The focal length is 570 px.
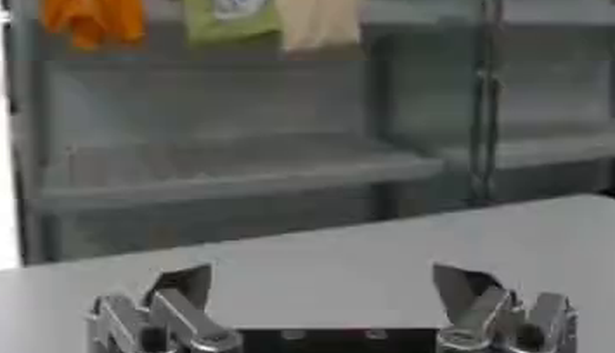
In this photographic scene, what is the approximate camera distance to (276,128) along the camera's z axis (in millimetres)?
1614

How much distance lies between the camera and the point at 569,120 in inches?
78.74

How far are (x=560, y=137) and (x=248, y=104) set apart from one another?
922 mm

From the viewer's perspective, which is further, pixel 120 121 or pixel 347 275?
pixel 120 121

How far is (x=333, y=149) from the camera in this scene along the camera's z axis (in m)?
1.473

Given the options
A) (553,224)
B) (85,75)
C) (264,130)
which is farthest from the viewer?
(264,130)

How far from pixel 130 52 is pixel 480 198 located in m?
0.928

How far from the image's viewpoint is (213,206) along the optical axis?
155.2 cm

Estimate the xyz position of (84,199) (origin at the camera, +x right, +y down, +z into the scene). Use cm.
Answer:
(-42.7, 4.4, 108.1)

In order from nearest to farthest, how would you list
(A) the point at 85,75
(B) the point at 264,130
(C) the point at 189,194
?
1. (C) the point at 189,194
2. (A) the point at 85,75
3. (B) the point at 264,130

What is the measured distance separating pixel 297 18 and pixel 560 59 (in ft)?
3.847

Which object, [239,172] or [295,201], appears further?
[295,201]

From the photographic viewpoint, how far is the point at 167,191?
114.4cm

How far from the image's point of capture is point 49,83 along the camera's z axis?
137.2 cm

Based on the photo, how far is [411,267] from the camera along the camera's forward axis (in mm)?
583

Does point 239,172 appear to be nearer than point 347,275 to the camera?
No

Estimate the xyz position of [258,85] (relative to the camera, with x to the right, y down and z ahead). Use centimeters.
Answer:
(-13.5, -25.2, 156.6)

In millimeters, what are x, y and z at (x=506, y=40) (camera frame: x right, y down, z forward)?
(645, -443, 1848)

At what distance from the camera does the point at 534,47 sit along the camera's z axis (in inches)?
74.65

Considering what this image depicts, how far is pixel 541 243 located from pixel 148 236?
3.605ft

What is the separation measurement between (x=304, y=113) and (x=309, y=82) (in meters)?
0.090

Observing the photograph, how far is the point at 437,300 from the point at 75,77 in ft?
3.851

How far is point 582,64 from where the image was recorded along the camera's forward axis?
1988mm
